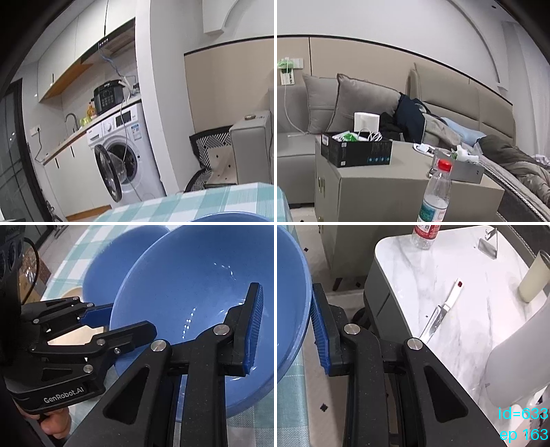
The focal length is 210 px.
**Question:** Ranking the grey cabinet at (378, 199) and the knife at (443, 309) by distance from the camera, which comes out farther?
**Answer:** The grey cabinet

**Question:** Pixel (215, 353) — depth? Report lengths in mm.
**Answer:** About 65 mm

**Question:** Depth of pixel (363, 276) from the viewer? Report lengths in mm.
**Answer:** About 832 mm

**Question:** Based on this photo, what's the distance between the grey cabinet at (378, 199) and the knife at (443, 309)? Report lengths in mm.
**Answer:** About 318 mm

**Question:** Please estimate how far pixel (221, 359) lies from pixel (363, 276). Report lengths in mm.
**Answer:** About 851 mm

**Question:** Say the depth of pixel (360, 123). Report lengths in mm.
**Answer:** About 641 mm

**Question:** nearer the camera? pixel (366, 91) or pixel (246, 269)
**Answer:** Pixel (246, 269)

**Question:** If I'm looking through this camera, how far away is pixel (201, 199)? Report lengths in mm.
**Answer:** About 532 mm

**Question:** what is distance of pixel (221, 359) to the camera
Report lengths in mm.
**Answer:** About 66 mm

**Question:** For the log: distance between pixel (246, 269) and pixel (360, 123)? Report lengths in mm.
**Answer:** About 702 mm

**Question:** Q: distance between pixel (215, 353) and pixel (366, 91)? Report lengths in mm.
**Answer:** About 1322 mm

